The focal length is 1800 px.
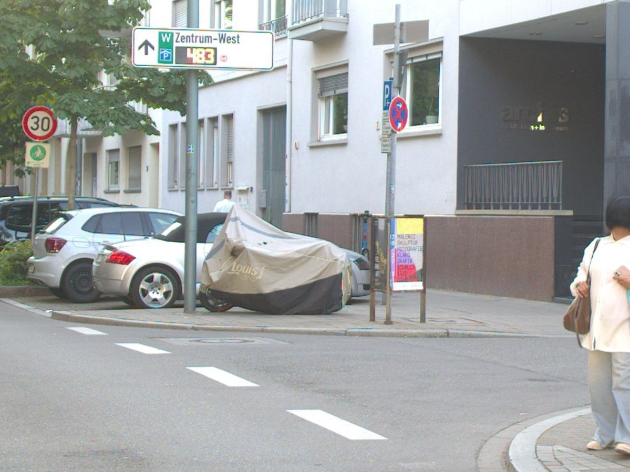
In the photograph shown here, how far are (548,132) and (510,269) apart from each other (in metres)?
2.97

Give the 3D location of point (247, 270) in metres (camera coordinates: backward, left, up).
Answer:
(-22.58, 0.84, -0.43)

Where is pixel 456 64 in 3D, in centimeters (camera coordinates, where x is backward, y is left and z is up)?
(-2937, -231, 279)

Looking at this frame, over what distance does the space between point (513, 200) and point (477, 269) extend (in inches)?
50.9

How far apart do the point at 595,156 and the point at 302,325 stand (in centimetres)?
925

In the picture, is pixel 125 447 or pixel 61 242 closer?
pixel 125 447

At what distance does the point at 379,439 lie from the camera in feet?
37.4

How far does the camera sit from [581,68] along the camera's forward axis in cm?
2866

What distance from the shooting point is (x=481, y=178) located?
28.2 meters

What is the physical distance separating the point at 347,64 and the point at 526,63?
6606mm

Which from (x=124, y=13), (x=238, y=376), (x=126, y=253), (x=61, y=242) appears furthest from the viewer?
(x=124, y=13)

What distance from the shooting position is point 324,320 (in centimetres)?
2187

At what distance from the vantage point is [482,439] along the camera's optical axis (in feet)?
37.8

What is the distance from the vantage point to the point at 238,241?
892 inches

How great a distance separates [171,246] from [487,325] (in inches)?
214

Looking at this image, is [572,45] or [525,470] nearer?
[525,470]

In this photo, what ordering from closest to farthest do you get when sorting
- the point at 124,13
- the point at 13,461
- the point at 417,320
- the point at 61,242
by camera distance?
the point at 13,461
the point at 417,320
the point at 61,242
the point at 124,13

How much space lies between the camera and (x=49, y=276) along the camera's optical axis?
2746 centimetres

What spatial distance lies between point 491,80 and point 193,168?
19223mm

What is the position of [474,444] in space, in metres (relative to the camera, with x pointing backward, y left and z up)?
(-11.24, -1.00, -1.30)

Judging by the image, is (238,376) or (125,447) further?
(238,376)

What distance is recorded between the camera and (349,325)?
2108 centimetres

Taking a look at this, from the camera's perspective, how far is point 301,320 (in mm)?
21908
